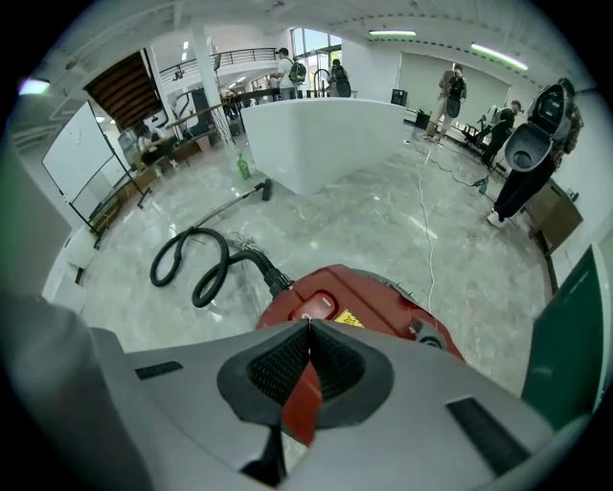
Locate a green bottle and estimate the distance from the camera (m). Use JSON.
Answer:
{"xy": [241, 166], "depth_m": 1.124}

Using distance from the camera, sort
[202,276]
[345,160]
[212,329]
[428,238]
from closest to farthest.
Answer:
1. [212,329]
2. [202,276]
3. [428,238]
4. [345,160]

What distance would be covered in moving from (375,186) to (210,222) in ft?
4.175

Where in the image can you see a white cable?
(427, 231)

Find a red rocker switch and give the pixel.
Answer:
[315, 308]

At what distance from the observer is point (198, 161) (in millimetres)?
1909

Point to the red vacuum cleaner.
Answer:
[369,305]

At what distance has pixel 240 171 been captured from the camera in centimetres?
116.4

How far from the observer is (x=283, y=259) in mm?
710

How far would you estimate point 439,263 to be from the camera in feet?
2.110

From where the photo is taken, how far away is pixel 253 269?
68.6cm

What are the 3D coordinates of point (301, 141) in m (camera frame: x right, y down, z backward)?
(-0.048, -0.583, -0.686)

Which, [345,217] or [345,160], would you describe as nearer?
[345,217]

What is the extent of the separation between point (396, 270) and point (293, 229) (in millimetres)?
582

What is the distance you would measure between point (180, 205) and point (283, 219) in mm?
1169

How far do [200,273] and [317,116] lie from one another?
1066 millimetres

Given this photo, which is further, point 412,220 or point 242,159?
point 242,159

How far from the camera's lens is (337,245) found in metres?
0.740

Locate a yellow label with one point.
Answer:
[350,319]

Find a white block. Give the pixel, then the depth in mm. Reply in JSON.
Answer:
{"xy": [321, 133], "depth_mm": 709}

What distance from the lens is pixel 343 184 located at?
3.456ft

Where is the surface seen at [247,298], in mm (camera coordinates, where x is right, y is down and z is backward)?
(-283, 228, -609)

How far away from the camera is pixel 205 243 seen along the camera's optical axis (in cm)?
80.3
